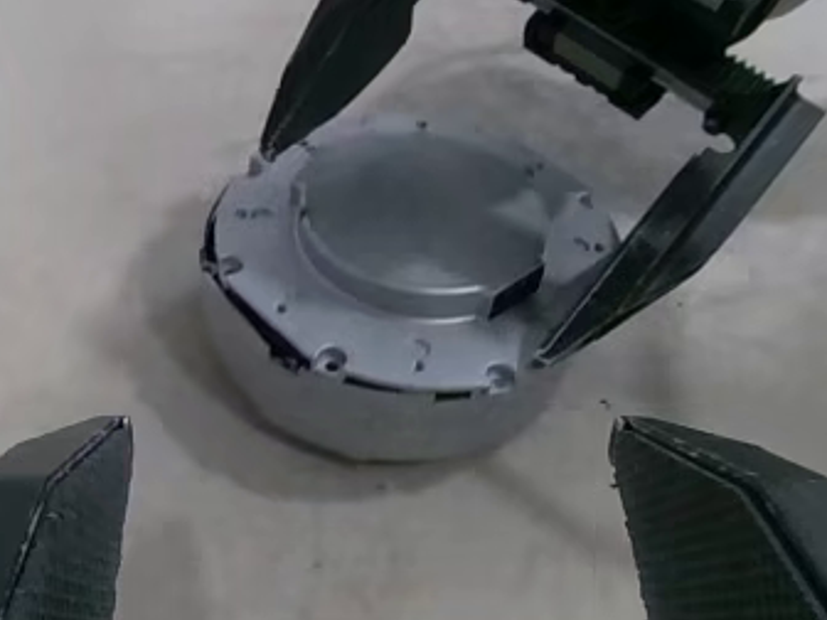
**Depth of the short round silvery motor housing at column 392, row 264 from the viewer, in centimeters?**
Its depth is about 20.2 cm.

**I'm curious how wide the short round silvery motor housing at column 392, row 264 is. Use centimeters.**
Somewhere near 7.8 cm.

